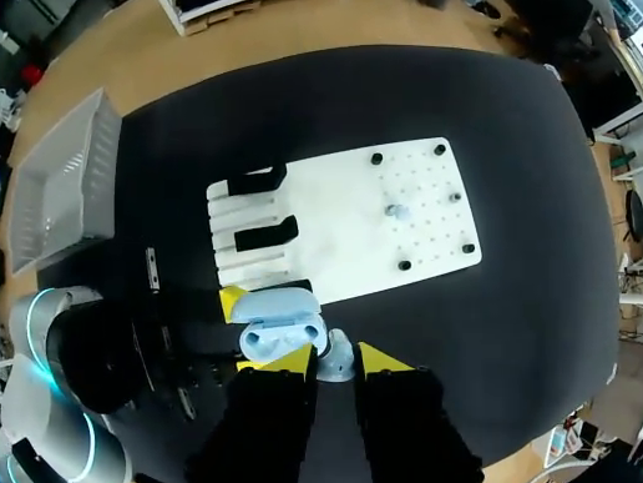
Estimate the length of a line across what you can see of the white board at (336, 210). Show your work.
Physical size ≈ 15.8 cm
Edges: (324, 156), (356, 296)
Size in the image = √((356 - 324)² + (296 - 156)²) = 144 px
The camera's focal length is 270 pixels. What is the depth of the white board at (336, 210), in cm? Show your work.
Depth = focal length × physical size / size in the image = 270 × 15.8 / 144 = 29.6 cm
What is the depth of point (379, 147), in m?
0.288
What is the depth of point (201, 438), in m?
0.252
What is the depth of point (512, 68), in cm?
32.1
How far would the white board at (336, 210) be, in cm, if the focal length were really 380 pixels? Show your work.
Depth = focal length × physical size / size in the image = 380 × 15.8 / 144 = 41.7 cm
